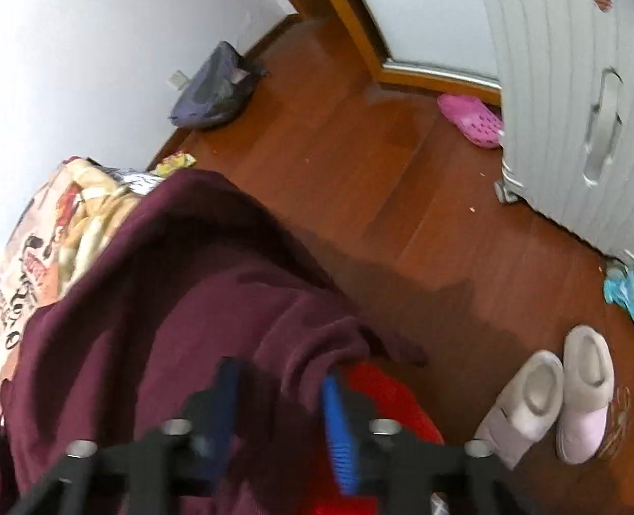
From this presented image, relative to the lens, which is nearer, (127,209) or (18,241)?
(127,209)

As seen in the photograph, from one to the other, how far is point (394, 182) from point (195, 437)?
0.806 metres

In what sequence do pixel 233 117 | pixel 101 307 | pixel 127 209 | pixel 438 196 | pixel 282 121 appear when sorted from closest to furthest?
pixel 101 307 < pixel 127 209 < pixel 438 196 < pixel 282 121 < pixel 233 117

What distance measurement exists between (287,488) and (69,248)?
351 mm

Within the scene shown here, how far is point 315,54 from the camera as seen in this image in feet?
4.255

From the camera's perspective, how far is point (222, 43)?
3.927ft

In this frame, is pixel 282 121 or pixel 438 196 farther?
pixel 282 121

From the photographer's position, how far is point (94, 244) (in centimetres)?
26.8

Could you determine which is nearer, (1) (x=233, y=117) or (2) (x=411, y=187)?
(2) (x=411, y=187)

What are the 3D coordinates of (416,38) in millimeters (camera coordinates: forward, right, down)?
(721, 307, -635)

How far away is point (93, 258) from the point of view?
257 mm

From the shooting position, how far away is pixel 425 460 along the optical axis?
61 mm

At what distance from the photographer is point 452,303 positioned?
606mm

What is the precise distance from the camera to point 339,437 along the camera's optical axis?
7.5cm

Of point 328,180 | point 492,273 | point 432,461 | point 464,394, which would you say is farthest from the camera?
point 328,180

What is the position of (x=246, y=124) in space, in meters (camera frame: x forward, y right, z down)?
(1.249, -0.286, -0.576)

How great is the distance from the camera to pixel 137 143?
4.429 feet

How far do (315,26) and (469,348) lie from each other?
180.1cm

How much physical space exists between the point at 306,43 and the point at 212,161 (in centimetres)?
85.4

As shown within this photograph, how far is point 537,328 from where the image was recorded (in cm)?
50.1

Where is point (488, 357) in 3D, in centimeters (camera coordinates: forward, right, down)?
(52.8, 33.9, 18.1)

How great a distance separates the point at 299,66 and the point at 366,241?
1.041 meters

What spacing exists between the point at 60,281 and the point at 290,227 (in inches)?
26.83
